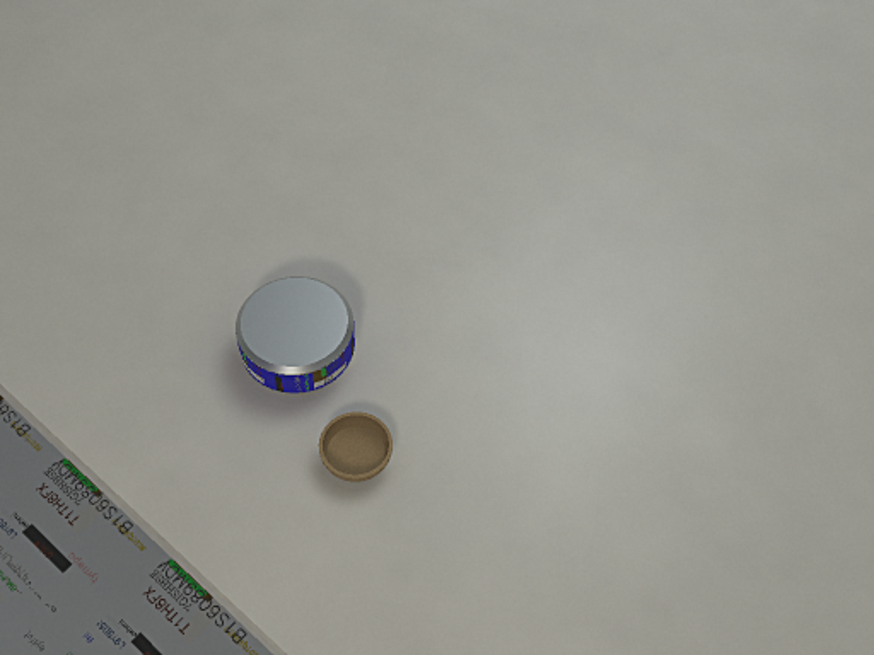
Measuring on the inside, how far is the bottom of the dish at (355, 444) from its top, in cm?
1.1

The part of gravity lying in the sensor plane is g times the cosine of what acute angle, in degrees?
57

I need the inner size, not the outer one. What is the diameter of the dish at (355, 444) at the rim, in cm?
4.6

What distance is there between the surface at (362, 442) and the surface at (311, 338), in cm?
8.2

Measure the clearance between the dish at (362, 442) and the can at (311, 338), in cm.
3.2

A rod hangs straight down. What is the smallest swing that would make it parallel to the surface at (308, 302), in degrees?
90

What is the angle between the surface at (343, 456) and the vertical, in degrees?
90

